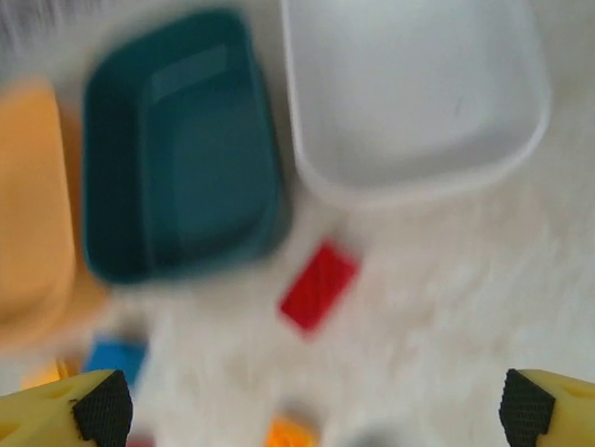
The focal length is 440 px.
the white bowl near <404, 74> depth (from camera) (inches) ... 15
the surface at <385, 439> or the surface at <112, 400> in front ... surface at <112, 400>
sensor-to-red brick near <319, 285> distance (inches) ... 13
which nearer the surface at <63, 73> vs the surface at <566, 207> ... surface at <566, 207>
measured distance the red brick near <319, 285> to the white bowl near <404, 74> (inches) ... 8
depth of the surface at <135, 74> (inches) ... 17
camera range to the surface at <366, 169> (inches) ... 14
